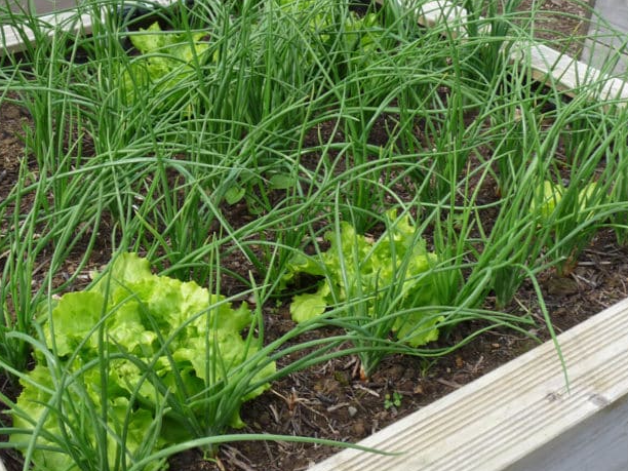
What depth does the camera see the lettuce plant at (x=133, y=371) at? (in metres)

1.491

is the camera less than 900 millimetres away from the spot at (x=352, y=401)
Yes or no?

No.

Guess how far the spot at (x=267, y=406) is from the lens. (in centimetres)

156.9

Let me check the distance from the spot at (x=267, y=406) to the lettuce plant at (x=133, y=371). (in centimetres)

17.9

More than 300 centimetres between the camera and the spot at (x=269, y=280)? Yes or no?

No.

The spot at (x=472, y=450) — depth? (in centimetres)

139.8

